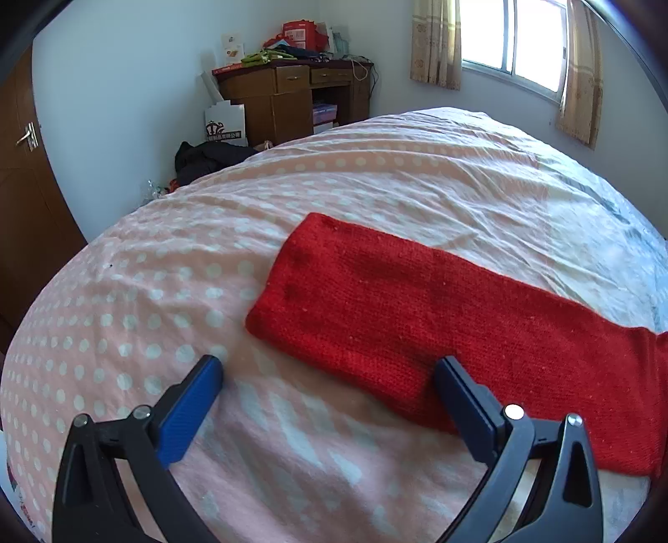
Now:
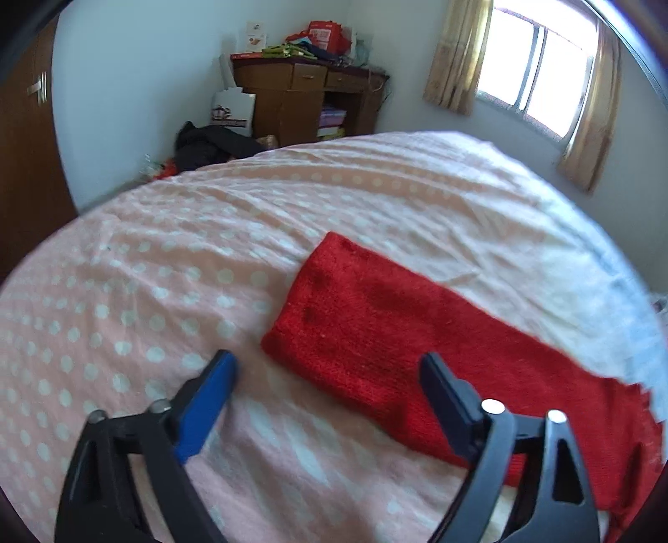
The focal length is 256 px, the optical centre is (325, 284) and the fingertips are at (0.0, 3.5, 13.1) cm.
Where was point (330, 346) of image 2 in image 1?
[314, 320]
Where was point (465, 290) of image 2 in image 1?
[463, 251]
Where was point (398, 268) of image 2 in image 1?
[385, 237]
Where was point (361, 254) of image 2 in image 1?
[343, 229]
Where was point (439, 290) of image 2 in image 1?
[432, 253]
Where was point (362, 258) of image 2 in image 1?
[345, 233]
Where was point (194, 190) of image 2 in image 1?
[185, 201]
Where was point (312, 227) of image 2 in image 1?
[296, 212]
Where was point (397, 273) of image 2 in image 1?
[383, 242]
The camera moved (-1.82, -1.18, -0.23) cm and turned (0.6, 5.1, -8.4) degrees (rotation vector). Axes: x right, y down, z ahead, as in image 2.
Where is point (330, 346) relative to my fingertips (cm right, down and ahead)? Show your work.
Same point in image 1: (314, 320)
Lens distortion: small
With the camera's turn undone = (314, 320) rotated by (-0.6, -5.1, 8.4) degrees = (286, 319)
Disparity in x = 286 - 330 = -44 px
Pixels from centre = 286 - 325 = -39 px
Depth = (focal length × move right - pixels from centre × move ahead) / disparity = (256 × (-1.82) - (-39) × (-0.23)) / (-44) = (-465.92 - 8.97) / (-44) = -474.89 / (-44) = 10.8 cm
Right of the camera = (x - centre x) × depth / focal length = (330 - 325) × 10.8 / 256 = 0.2 cm
Down from the camera = (y - centre y) × depth / focal length = (346 - 284) × 10.8 / 256 = 2.6 cm
Offset = (right, down, depth) - fingertips = (0.2, 2.6, 10.8) - (0.0, 3.5, 13.1) = (0.2, -0.9, -2.3) cm
Between the fingers? maybe
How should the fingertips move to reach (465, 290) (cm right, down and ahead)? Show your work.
Same point in image 1: (463, 251)
Lens distortion: noticeable, but triangulation still works here
With the camera's turn undone = (463, 251) rotated by (-0.6, -5.1, 8.4) degrees = (438, 273)
Disparity in x = 438 - 465 = -27 px
Pixels from centre = 438 - 325 = 113 px
Depth = (focal length × move right - pixels from centre × move ahead) / disparity = (256 × (-1.82) - 113 × (-0.23)) / (-27) = (-465.92 - (-25.99)) / (-27) = -439.93 / (-27) = 16.3 cm
Right of the camera ≈ 10.0 cm
Down from the camera ≈ 0.4 cm
Offset = (right, down, depth) - fingertips = (10.0, 0.4, 16.3) - (0.0, 3.5, 13.1) = (10.0, -3.1, 3.2) cm
Between the fingers? no
